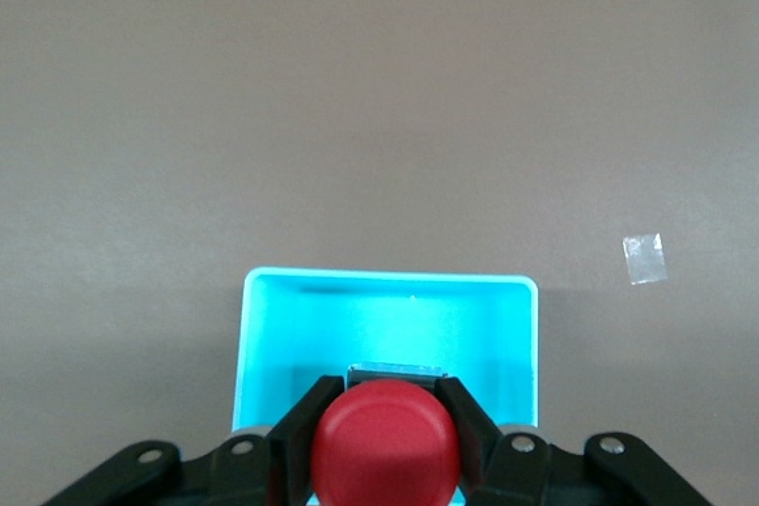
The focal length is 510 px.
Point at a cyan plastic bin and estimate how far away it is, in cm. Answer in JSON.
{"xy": [389, 341], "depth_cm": 30.9}
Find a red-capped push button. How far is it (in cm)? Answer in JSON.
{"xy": [385, 450], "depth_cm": 12.6}
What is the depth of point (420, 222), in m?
0.319
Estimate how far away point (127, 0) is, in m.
0.344
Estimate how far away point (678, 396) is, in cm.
30.1
